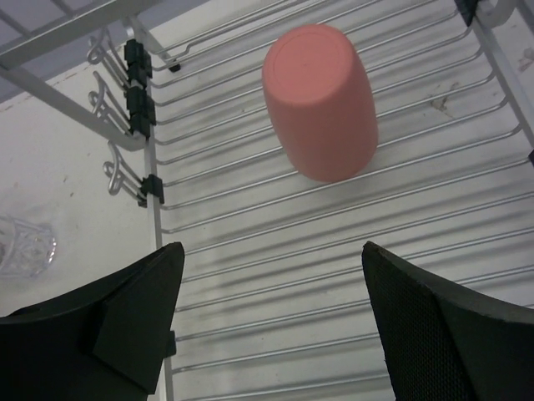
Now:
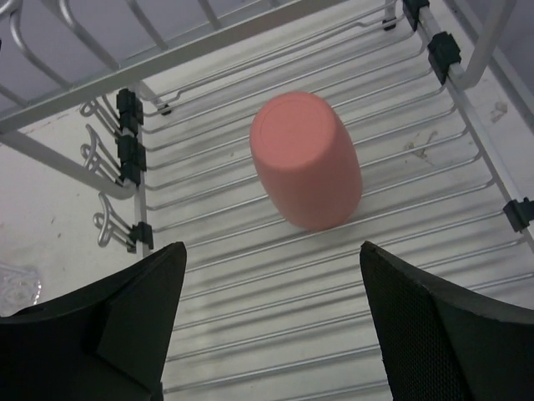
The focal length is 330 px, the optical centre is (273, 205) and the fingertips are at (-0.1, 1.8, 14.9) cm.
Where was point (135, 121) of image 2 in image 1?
[144, 73]
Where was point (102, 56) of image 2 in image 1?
out of view
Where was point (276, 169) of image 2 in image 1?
[289, 105]
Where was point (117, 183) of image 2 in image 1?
[126, 134]
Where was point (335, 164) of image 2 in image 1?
[351, 102]
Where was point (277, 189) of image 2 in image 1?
[289, 129]
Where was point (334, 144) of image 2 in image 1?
[351, 79]
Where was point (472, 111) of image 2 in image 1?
[500, 52]
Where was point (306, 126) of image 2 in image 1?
[323, 56]
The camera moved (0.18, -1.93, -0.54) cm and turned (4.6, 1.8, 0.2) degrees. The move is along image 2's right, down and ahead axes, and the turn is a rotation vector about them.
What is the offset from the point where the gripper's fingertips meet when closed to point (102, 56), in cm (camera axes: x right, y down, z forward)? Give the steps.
Match in image 1: out of view, so can't triangulate
Depth ≈ 15.8 cm
Right of the camera ≈ -8.3 cm
Down from the camera ≈ -7.3 cm
Offset = (right, down, depth) − fingertips = (-8.3, -7.3, 15.8) − (-0.1, 1.8, 14.9) = (-8.2, -9.1, 0.9) cm
Would closing now pinch that exact spot? no
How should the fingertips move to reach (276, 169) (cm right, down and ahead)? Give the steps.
Match in image 1: (289, 105)
Lens distortion: small
With the camera's turn undone = (289, 105) rotated by (-4.6, -1.8, -0.2) degrees = (278, 133)
Shift in y = 133 − 169 = -36 px
Pixels from centre = 133 − 205 = -72 px
Depth = (focal length × move down − pixels from centre × move ahead) ÷ shift = (330 × (-1.93) − (-72) × (-0.54)) ÷ (-36) = (-636.9 − 38.88) ÷ (-36) = -675.78 ÷ (-36) = 18.8 cm
Right of the camera = (x − centre x) × depth ÷ focal length = (276 − 273) × 18.8 ÷ 330 = 0.2 cm
Down from the camera = (y − centre y) × depth ÷ focal length = (169 − 205) × 18.8 ÷ 330 = -2.1 cm
Offset = (right, down, depth) − fingertips = (0.2, -2.1, 18.8) − (-0.1, 1.8, 14.9) = (0.3, -3.9, 3.9) cm
Would closing now pinch that exact spot? no
